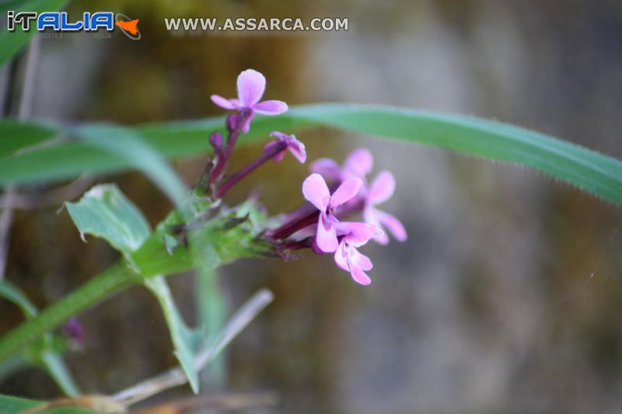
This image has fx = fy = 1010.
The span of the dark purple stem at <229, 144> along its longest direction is 0.011 metres.
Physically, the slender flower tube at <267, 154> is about 0.012 metres in length.
